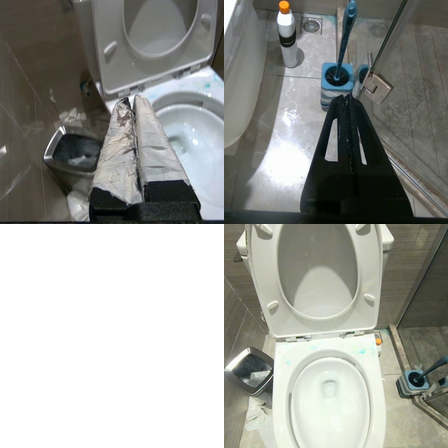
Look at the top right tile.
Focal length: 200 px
Where along the depth axis is the surface at (298, 18), counting from the camera (inches)? Spell it out.
thirty-six inches
So how far away from us is the surface at (376, 62) in this picture (inches)? Spell it out.
seventeen inches
Compute the depth of the surface at (438, 194) in camera coordinates. Give it in inches. Spell it out.
twenty-five inches
Of the surface at (266, 9) and the surface at (240, 73), which has the smaller depth?
the surface at (240, 73)
Is the surface at (438, 198) less than 61 inches out from the lens? (yes/no)
yes
What's the distance from my viewpoint to the surface at (249, 17) (inches)? Spell it out.
twenty inches
